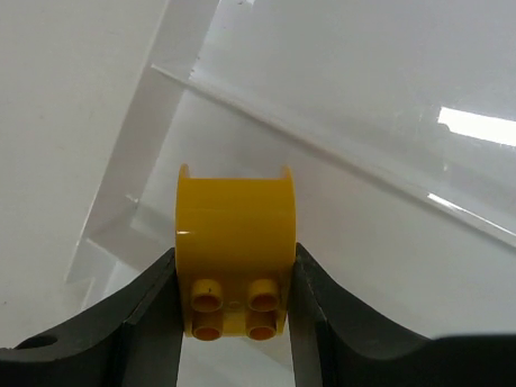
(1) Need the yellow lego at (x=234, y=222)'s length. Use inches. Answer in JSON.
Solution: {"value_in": 1.9}
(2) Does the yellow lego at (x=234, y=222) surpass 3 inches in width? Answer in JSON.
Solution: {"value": false}
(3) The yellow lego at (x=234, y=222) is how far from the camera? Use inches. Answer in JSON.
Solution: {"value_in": 4.6}
